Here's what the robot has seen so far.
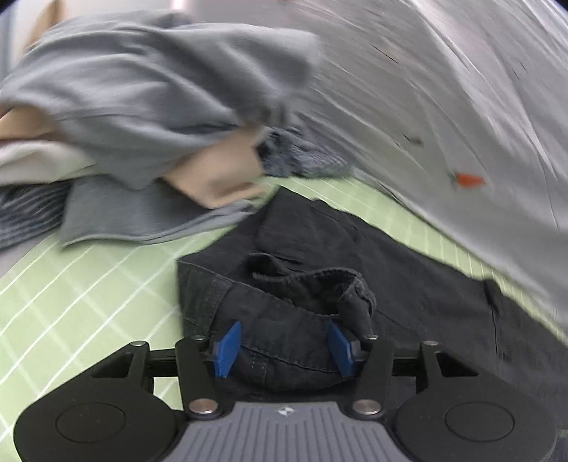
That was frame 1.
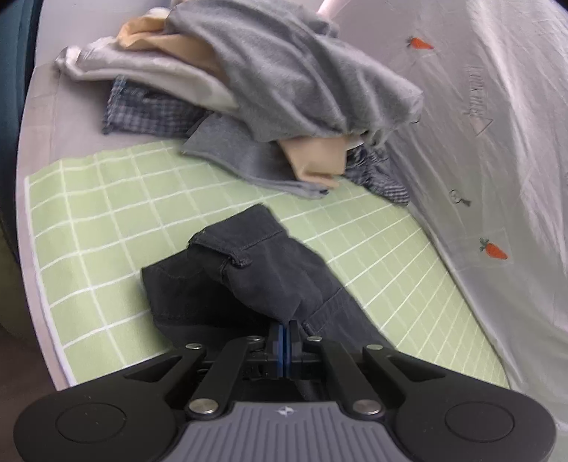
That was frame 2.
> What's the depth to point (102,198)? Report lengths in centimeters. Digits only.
24.9
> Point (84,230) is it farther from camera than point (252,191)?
no
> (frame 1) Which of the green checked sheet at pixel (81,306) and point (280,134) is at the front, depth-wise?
green checked sheet at pixel (81,306)
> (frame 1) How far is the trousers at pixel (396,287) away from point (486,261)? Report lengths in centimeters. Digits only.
31.8
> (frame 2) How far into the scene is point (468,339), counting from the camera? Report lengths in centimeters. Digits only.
44.6
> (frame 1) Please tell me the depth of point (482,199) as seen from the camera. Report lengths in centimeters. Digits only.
42.0
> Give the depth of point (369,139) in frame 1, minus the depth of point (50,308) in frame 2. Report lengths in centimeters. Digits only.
31.6
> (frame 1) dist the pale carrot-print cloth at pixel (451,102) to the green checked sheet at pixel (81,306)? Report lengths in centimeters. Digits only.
55.9
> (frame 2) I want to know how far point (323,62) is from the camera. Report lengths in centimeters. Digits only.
29.8
